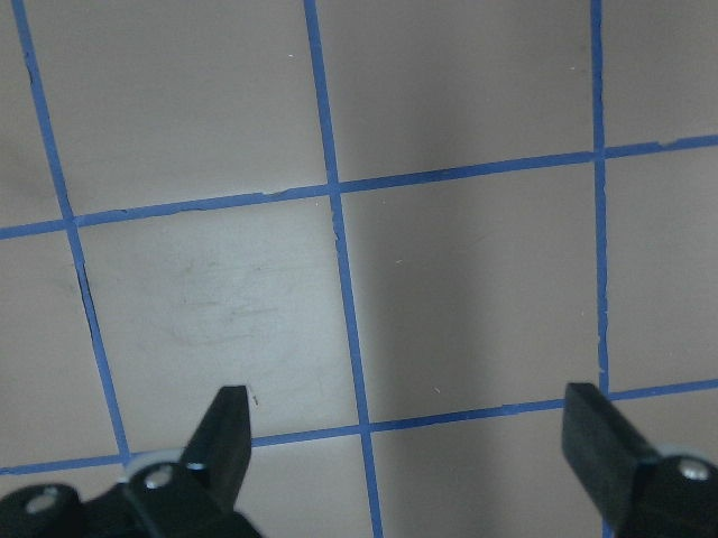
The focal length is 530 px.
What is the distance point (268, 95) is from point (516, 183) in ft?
0.760

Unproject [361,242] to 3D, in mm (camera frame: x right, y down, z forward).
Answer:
(-6, -23, 481)

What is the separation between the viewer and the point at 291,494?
1.755 feet

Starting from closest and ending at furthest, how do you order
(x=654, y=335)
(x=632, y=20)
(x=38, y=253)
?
(x=632, y=20) → (x=38, y=253) → (x=654, y=335)

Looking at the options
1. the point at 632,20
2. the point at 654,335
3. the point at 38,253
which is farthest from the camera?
the point at 654,335

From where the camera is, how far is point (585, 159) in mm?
470

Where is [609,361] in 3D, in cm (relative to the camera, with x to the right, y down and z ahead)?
(23.6, 9.2, 51.3)

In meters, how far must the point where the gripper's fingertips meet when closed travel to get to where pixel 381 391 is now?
0.364

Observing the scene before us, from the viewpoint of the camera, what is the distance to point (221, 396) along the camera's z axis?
136 mm

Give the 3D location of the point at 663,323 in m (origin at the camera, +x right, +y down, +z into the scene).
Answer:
(0.285, 0.054, 0.506)

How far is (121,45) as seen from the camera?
439 mm

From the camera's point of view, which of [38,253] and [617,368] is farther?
[617,368]

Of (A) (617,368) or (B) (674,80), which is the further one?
(A) (617,368)

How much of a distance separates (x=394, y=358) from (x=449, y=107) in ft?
0.777

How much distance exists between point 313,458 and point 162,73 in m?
0.386

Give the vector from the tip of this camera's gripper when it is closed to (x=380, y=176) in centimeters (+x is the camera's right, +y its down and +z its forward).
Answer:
(0.0, -12.0, 30.9)

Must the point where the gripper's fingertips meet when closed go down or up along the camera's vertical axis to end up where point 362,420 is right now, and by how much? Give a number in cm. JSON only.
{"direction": "down", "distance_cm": 11.3}

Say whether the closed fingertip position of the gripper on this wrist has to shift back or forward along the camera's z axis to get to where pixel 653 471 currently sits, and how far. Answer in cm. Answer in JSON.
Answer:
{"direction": "back", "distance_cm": 5.5}

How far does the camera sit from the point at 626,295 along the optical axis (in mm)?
499

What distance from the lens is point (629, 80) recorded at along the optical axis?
17.98 inches

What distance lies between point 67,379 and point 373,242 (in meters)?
0.321

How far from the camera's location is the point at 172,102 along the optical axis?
0.450 m

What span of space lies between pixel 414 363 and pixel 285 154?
0.231m

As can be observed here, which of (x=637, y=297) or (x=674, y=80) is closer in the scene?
(x=674, y=80)

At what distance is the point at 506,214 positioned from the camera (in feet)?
1.570

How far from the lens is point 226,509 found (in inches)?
4.23

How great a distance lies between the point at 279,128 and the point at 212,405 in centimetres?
36.4
